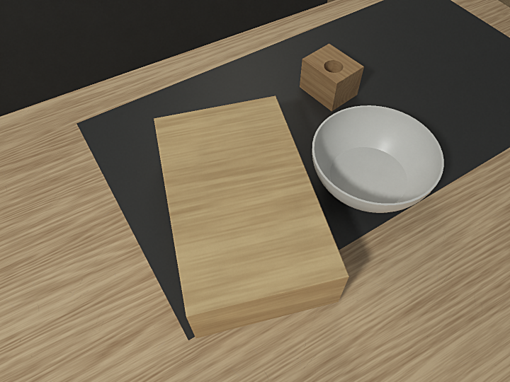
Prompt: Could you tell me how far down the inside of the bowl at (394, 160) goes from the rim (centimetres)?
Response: 5 centimetres

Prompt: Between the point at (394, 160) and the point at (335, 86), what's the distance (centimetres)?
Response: 12 centimetres

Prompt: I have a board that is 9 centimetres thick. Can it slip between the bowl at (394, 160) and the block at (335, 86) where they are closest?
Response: No

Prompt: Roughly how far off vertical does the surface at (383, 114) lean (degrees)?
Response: 10°

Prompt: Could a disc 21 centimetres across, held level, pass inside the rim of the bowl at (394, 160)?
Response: No

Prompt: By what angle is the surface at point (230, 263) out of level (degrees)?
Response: 0°

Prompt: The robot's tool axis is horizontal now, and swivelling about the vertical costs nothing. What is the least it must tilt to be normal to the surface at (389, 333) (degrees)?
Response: 90°

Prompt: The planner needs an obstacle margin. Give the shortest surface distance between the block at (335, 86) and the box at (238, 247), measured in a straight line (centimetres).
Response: 9 centimetres

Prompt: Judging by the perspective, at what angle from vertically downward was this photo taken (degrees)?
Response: 35°

